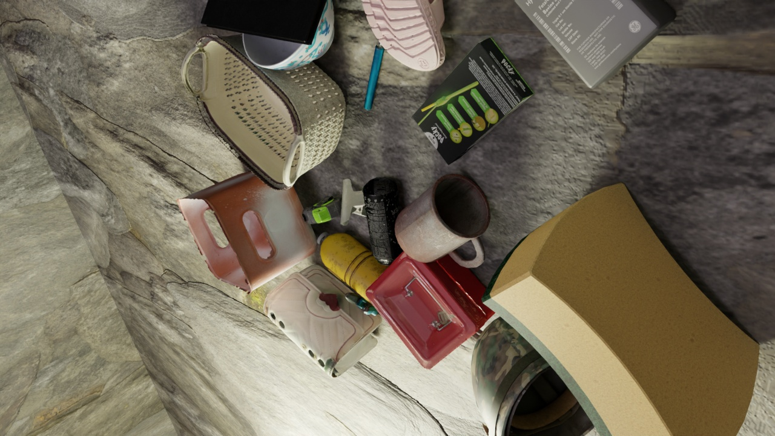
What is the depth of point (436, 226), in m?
0.697
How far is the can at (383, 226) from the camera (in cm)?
85.9
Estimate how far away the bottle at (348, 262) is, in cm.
95.7
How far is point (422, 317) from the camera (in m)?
0.776
